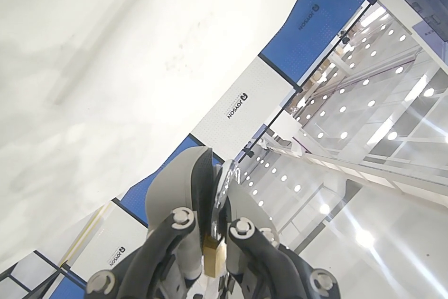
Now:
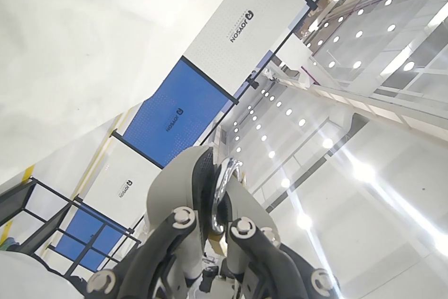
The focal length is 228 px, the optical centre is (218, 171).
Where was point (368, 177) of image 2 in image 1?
[370, 244]
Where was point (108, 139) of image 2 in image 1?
[106, 204]
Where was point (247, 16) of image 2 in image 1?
[242, 98]
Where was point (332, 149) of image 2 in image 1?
[329, 214]
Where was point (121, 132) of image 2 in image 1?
[120, 198]
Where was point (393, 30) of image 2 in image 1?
[373, 105]
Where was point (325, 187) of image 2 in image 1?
[327, 254]
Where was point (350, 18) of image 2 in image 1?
[333, 96]
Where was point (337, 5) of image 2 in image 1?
[320, 86]
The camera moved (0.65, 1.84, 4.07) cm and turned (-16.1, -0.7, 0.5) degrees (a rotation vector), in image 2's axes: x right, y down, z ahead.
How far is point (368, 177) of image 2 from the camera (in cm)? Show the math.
Match in image 1: (370, 244)
Lens distortion: too large to triangulate
Estimated depth ≈ 785.4 cm
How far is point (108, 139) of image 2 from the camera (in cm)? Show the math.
Match in image 1: (106, 204)
Lens distortion: small
With the camera's turn undone = (106, 204) rotated by (16.1, 0.7, -0.5) degrees = (110, 140)
Parallax in x = 110 - 108 = 2 px, too small to triangulate
Estimated depth ≈ 368.0 cm
